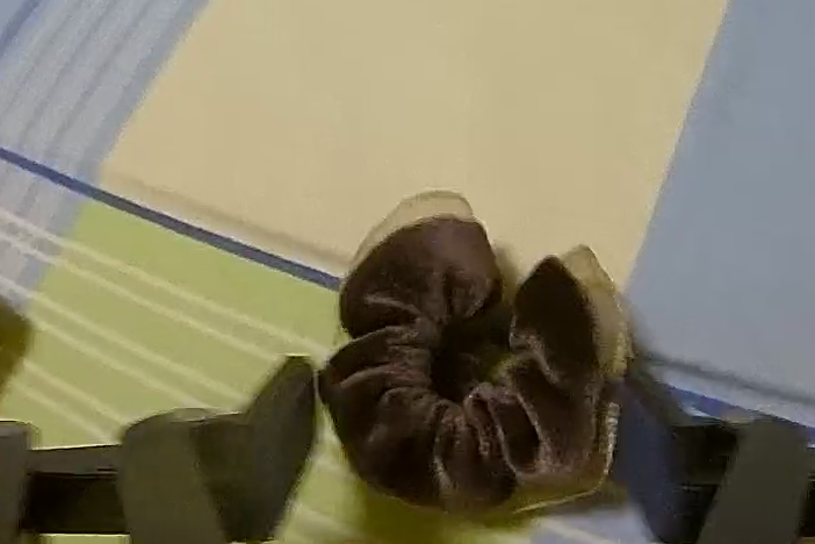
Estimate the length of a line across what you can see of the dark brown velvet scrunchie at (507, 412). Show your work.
Real size ≈ 4.2 cm
Edge pixels: (442, 508), (500, 268)
Apparent size = √((500 - 442)² + (508 - 268)²) = 247 px
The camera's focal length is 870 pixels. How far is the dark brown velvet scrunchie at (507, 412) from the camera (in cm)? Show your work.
Distance = focal length × real size / apparent size = 870 × 4.2 / 247 = 14.8 cm
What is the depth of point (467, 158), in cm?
20.9
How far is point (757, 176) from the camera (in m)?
0.191
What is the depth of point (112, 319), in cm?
20.5
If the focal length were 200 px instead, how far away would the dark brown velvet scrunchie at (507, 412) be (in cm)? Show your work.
Distance = focal length × real size / apparent size = 200 × 4.2 / 247 = 3.4 cm
